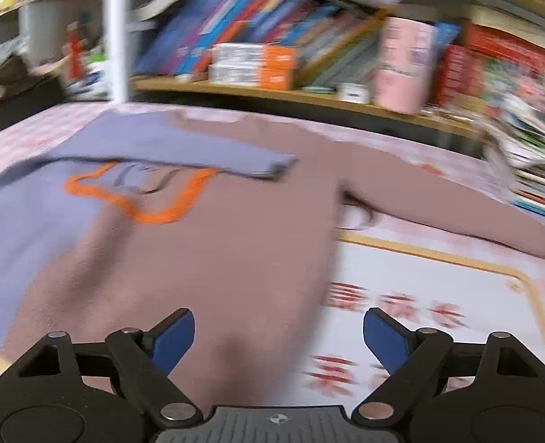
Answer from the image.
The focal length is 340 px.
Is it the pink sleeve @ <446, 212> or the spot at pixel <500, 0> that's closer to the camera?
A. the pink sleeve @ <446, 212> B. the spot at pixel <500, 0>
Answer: A.
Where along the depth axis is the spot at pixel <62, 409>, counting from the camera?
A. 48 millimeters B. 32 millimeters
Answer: A.
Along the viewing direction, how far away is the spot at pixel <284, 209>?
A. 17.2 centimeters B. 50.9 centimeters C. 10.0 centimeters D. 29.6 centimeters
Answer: D.
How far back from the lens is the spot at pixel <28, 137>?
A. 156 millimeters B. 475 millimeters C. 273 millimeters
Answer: B.
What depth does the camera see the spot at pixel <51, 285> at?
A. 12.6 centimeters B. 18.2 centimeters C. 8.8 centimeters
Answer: B.
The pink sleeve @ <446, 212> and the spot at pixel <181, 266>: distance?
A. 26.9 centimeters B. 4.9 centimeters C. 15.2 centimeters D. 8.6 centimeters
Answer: A.
